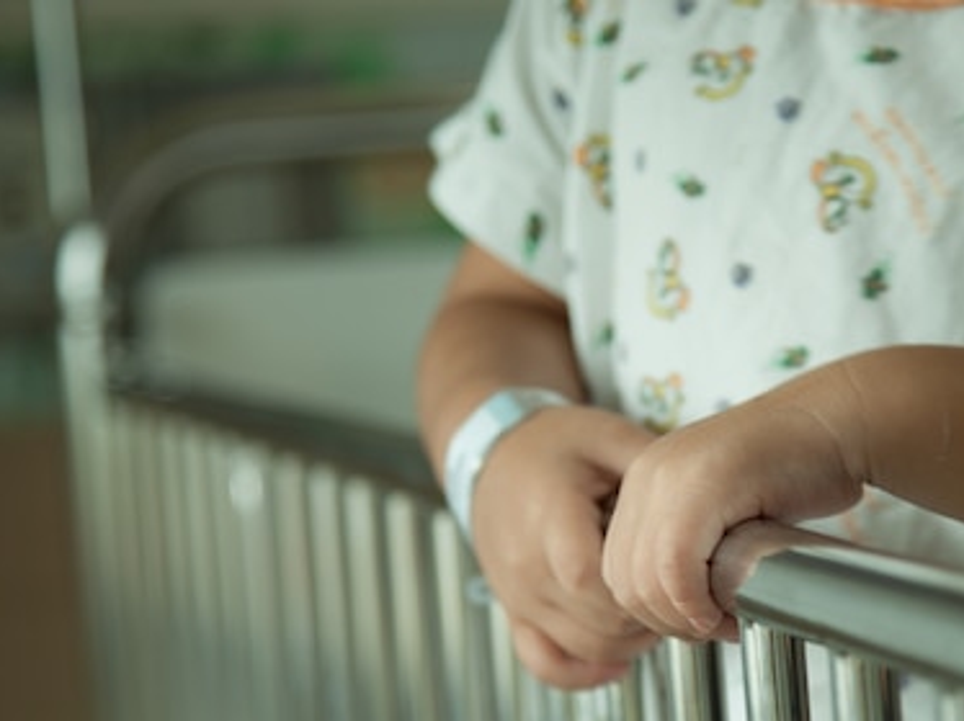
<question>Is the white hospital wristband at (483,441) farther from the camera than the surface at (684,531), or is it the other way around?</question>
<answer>The white hospital wristband at (483,441).</answer>
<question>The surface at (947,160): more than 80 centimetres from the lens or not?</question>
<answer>Yes</answer>
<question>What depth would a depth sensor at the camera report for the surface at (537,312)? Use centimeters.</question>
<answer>I'd say 124.9 centimetres.</answer>
